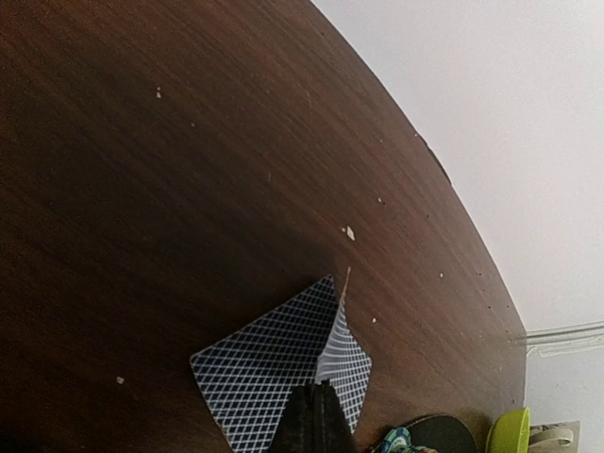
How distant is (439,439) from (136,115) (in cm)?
31.0

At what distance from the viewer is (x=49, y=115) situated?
0.262 ft

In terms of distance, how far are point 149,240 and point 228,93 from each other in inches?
3.26

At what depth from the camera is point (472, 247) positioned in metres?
0.37

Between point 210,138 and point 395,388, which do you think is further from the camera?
point 395,388

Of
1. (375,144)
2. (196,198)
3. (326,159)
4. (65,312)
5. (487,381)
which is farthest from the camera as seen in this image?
(487,381)

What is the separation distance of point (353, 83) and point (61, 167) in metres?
0.22

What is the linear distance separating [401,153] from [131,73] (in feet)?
0.73

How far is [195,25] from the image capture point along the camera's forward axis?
13.3 centimetres

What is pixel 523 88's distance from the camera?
0.794ft

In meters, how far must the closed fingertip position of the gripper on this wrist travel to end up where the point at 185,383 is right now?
0.05

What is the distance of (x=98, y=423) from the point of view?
7.4cm

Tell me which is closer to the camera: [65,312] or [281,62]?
[65,312]

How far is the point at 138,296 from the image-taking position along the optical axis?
0.314 feet

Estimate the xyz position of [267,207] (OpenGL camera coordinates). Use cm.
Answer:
(-2.0, 1.4, -14.5)

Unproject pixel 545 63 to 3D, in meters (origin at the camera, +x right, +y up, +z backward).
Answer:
(0.221, 0.164, -0.213)

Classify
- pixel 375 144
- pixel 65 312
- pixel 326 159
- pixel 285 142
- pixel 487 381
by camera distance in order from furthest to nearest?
pixel 487 381, pixel 375 144, pixel 326 159, pixel 285 142, pixel 65 312

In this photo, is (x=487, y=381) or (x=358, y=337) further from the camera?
(x=487, y=381)

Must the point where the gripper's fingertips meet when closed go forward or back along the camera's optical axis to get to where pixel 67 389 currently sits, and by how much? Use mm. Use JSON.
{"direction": "back", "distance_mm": 23}

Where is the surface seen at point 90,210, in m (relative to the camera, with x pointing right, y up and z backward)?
(-0.074, 0.009, -0.088)

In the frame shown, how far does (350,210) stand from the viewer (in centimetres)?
19.2

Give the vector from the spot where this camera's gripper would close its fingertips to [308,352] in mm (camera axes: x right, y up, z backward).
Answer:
(-2, -1, -47)

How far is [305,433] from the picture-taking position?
0.07 m

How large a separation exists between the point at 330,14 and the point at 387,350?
0.28 meters

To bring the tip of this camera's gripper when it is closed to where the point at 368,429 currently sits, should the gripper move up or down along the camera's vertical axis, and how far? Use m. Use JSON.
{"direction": "down", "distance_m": 0.063}

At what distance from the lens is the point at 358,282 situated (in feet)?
0.60

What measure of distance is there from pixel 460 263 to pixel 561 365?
628mm
